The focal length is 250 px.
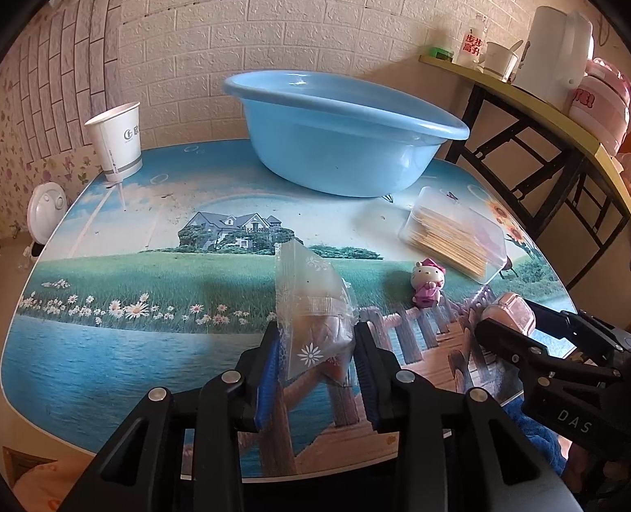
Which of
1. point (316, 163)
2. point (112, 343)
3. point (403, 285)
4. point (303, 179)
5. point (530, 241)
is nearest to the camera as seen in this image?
point (112, 343)

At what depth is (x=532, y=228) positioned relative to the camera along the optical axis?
395 mm

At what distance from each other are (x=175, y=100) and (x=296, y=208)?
664 millimetres

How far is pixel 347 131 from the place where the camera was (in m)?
0.16

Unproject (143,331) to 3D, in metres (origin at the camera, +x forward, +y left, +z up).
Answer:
(0.116, 0.100, -0.043)

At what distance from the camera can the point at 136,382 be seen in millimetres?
95

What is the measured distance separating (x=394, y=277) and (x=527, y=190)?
53.6 cm

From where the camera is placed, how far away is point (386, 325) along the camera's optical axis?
14.2cm

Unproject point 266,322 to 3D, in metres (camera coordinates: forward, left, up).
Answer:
(0.134, 0.027, -0.037)

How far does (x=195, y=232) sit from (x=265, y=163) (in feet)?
0.32

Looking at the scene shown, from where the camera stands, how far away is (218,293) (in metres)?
0.14

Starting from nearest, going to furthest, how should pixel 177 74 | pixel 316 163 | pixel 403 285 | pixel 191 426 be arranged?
pixel 191 426, pixel 403 285, pixel 316 163, pixel 177 74

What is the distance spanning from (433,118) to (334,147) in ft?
0.58

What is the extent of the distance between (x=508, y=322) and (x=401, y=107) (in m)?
0.30

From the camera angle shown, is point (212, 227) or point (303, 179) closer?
point (212, 227)

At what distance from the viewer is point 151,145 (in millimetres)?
629

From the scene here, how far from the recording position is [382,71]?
55.9cm

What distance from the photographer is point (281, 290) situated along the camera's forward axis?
116 millimetres

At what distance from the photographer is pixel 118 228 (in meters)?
0.17

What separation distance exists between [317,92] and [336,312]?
0.33 m

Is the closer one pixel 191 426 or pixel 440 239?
pixel 191 426

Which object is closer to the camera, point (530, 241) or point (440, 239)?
point (440, 239)

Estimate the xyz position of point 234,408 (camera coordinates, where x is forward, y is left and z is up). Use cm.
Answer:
(6.5, 2.6, -4.7)
